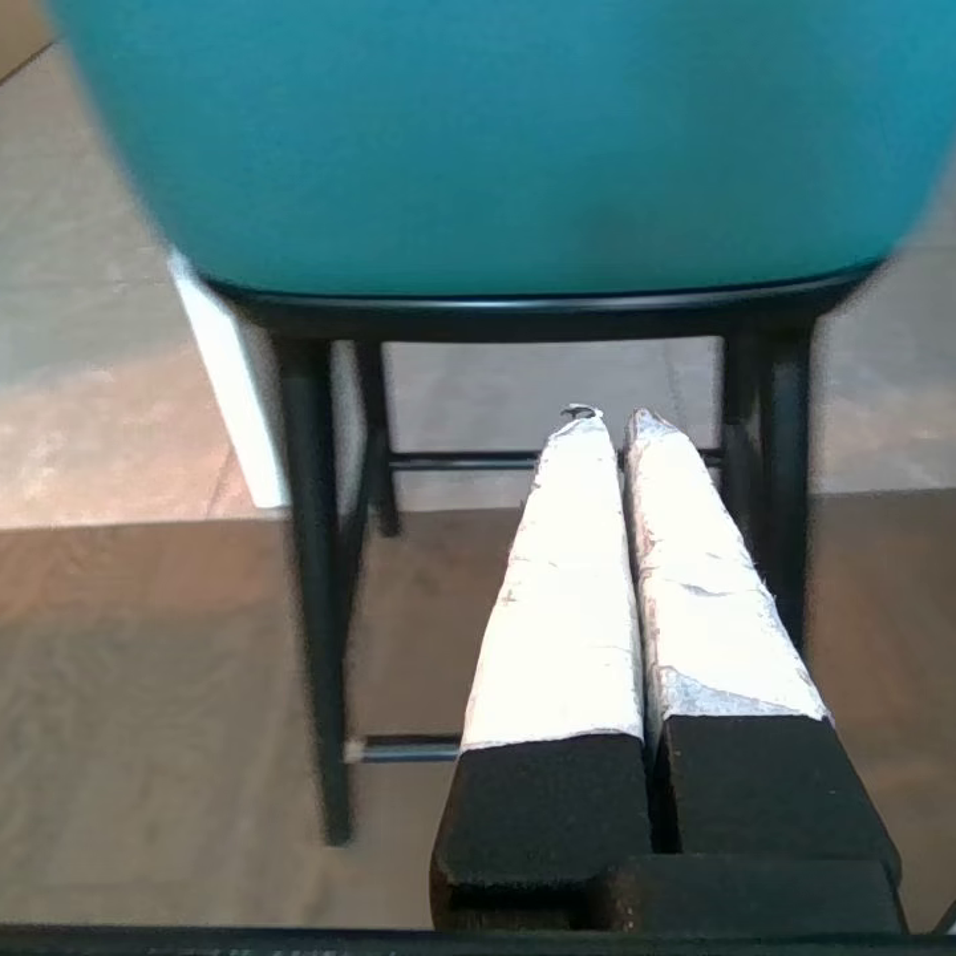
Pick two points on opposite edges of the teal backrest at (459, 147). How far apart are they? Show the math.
True span ≈ 33.9 cm
Edge pixels: (113, 147), (950, 147)
Span in pixels = 950 - 113 = 837 px
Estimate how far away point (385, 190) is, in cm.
33.1
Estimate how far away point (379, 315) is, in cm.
39.2
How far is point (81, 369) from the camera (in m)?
1.35
